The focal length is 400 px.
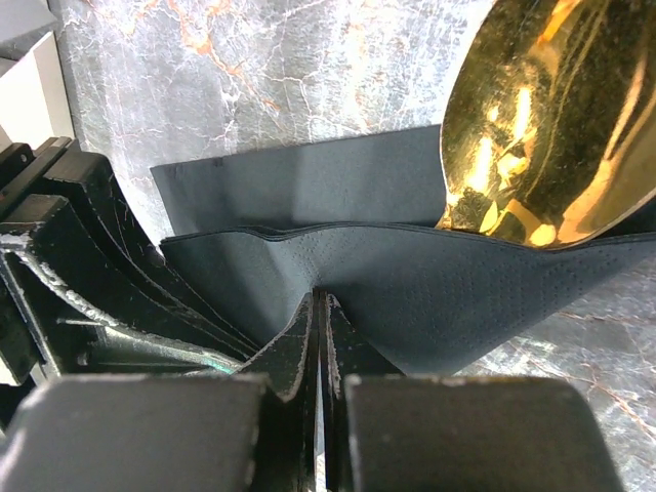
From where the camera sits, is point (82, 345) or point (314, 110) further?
point (82, 345)

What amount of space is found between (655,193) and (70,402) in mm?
95

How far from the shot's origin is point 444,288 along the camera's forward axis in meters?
0.109

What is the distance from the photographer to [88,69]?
19.7 cm

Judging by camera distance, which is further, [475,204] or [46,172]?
[46,172]

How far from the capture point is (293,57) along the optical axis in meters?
0.118

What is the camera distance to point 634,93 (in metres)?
0.073

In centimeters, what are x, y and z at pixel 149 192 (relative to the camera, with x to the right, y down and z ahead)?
(-9.3, -2.9, 21.0)

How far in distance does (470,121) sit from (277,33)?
2.53 inches

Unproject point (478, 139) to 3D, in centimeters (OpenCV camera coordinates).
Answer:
(3.5, -2.5, 9.2)

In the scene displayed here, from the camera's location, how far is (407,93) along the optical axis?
0.101 metres

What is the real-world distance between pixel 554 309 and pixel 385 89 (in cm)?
6.8

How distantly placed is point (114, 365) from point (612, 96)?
0.569ft

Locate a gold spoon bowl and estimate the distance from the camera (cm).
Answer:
(554,114), 8.1 cm

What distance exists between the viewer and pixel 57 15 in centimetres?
19.3

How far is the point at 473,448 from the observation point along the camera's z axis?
30 millimetres

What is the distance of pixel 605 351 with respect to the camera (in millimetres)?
96

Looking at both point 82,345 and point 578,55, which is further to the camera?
point 82,345
